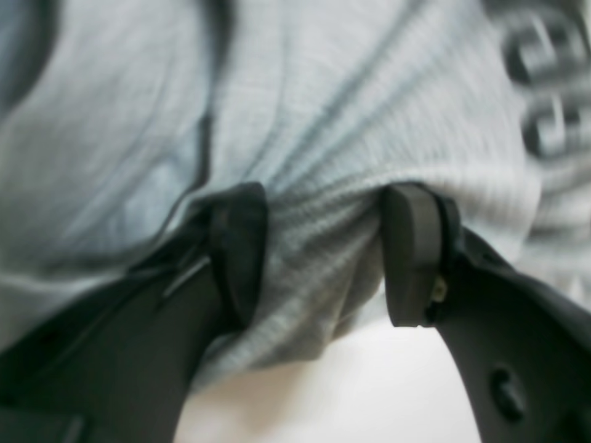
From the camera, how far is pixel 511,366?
6.3 cm.
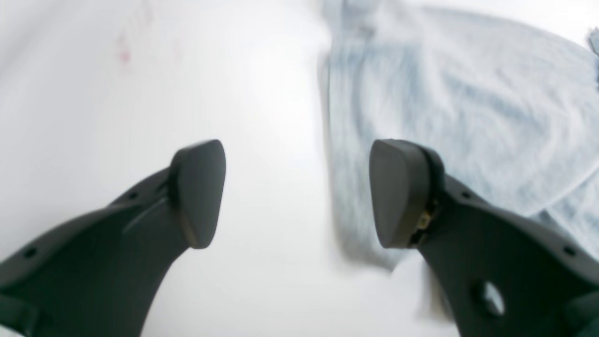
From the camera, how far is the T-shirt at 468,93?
26.5 cm.
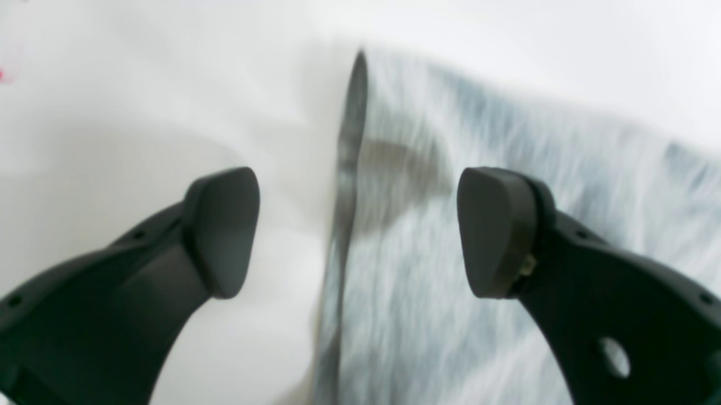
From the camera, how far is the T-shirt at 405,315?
13.3 cm.
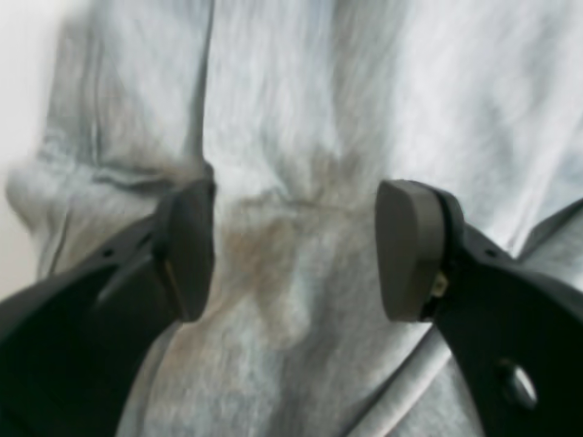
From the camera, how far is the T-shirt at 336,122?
13.6 cm.
